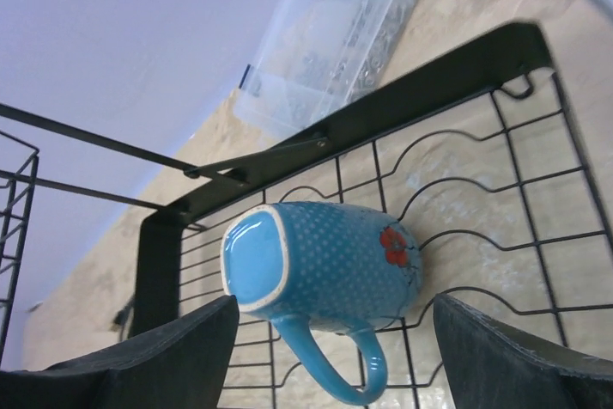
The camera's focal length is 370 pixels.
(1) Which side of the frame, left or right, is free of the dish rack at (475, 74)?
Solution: left
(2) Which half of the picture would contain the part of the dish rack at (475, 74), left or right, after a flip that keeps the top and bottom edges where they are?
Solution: left
